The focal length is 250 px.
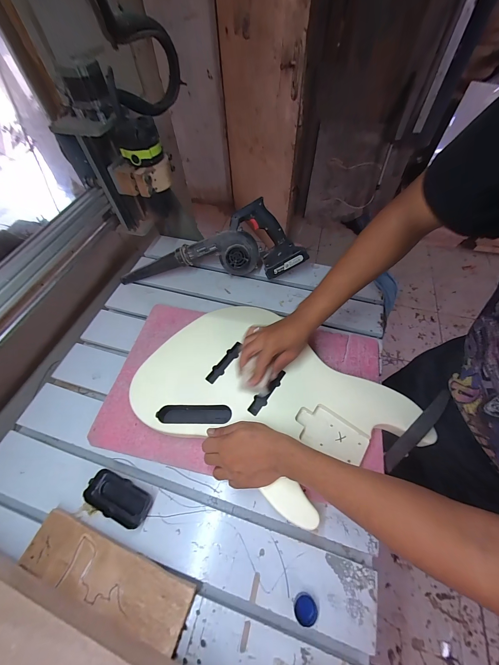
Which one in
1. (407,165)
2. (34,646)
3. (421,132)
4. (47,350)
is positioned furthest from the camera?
(407,165)

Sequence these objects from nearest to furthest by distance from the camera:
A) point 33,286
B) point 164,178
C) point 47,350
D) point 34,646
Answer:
point 34,646 < point 33,286 < point 164,178 < point 47,350

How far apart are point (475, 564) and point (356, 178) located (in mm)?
2032

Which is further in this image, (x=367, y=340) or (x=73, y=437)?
(x=367, y=340)

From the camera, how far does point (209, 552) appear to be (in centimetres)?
39.1

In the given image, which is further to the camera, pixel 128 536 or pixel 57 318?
pixel 57 318

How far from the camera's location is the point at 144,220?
25.66 inches

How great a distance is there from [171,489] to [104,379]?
0.272m

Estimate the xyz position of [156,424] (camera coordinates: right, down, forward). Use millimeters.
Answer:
(-164, 163, 442)

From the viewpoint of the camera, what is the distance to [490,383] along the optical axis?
1.014 feet

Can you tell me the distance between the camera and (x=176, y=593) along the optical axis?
1.156 ft

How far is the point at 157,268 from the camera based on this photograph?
0.653 m

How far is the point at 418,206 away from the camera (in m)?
0.345

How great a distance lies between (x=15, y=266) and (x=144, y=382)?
30.3 centimetres

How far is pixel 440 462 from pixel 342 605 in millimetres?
281

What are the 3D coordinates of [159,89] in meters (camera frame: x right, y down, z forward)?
(-0.348, -0.938, 0.966)

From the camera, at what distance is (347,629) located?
1.126 feet

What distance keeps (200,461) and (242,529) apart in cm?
12.5

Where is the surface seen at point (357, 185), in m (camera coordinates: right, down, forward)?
(0.750, -1.018, 1.740)

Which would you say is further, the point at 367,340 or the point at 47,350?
the point at 47,350

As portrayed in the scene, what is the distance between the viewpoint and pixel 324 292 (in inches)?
16.81

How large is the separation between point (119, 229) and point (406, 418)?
75.2cm

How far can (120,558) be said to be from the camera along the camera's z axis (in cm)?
37.8
